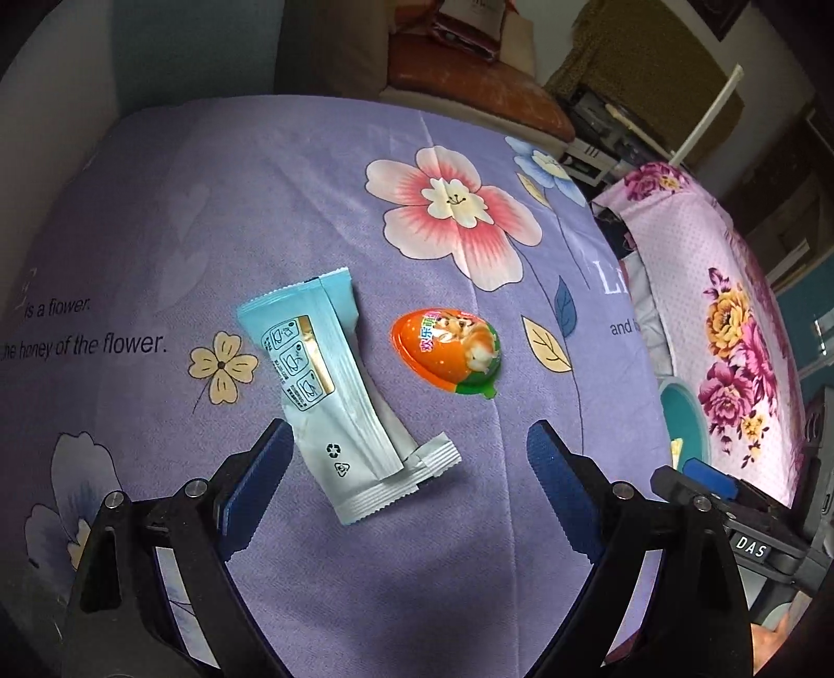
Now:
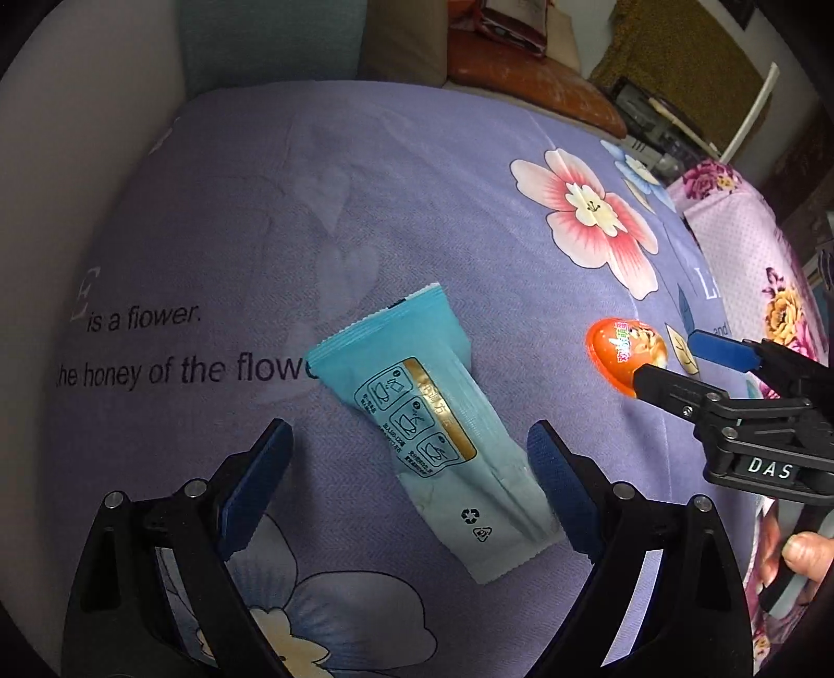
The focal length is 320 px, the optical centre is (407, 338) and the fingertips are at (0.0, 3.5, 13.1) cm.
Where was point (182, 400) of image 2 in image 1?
[72, 367]
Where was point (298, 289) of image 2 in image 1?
[147, 286]
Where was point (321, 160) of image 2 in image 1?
[195, 176]
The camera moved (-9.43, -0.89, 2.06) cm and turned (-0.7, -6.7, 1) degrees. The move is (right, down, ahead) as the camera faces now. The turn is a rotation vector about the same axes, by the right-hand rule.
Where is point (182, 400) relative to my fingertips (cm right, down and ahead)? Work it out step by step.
Same point in image 1: (72, 367)
Lens distortion: too large to triangulate
Depth ≈ 12.1 cm
Right of the camera ≈ -10.6 cm
Down from the camera ≈ 2.9 cm
Offset = (right, down, depth) − fingertips = (-10.6, 2.9, 12.1) − (0.0, 3.5, 13.1) = (-10.6, -0.6, -1.0) cm
Between the fingers? no
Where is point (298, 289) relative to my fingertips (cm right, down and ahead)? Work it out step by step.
Same point in image 1: (147, 286)
Lens distortion: too large to triangulate
Depth ≈ 15.3 cm
Right of the camera ≈ -5.5 cm
Down from the camera ≈ -2.5 cm
Offset = (right, down, depth) − fingertips = (-5.5, -2.5, 15.3) − (0.0, 3.5, 13.1) = (-5.5, -6.0, 2.2) cm
Between the fingers? no
